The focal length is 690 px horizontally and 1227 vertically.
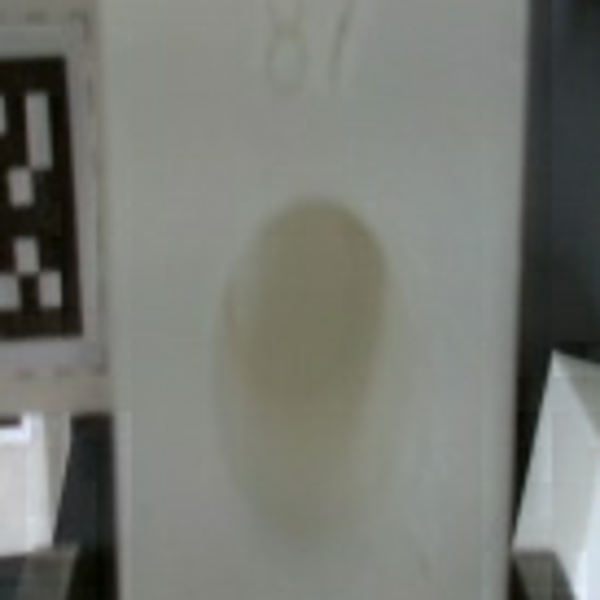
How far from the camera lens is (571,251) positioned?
0.652 ft

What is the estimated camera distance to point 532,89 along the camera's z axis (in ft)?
0.617

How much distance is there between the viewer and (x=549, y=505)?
0.198 metres

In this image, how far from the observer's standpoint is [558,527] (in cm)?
19.3

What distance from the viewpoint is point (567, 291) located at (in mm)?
201

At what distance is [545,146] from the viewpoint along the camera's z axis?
0.628ft

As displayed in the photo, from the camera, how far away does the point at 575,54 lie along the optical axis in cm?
18.7

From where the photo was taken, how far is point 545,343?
0.204 metres
